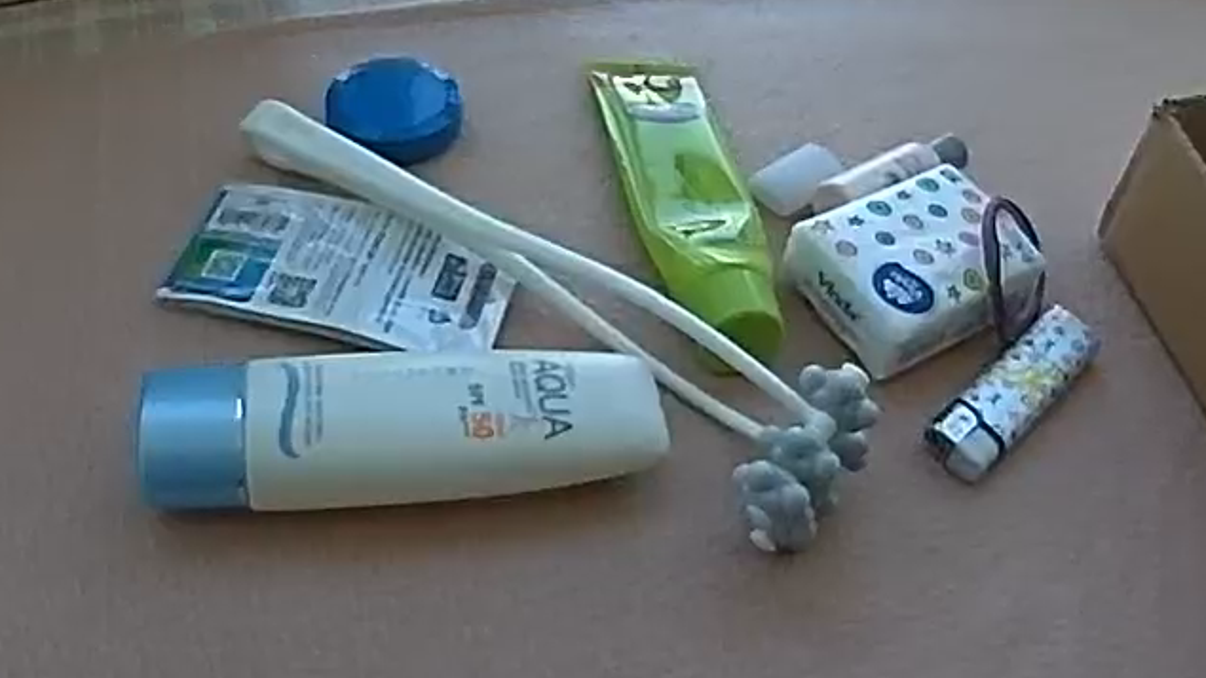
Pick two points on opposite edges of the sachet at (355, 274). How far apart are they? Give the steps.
Real size ≈ 10.9 cm
Endpoints: (193, 233), (508, 313)
Apparent size = √((508 − 193)² + (313 − 233)²) = 325 px
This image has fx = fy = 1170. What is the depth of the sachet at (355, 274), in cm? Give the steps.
Distance from the camera = focal length × real size ÷ apparent size = 1170 × 10.9 ÷ 325 = 39.2 cm
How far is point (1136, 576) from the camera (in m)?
0.307
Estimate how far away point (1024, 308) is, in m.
0.364
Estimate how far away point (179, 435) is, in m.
0.300
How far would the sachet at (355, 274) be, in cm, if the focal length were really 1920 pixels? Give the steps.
Distance from the camera = focal length × real size ÷ apparent size = 1920 × 10.9 ÷ 325 = 64.4 cm
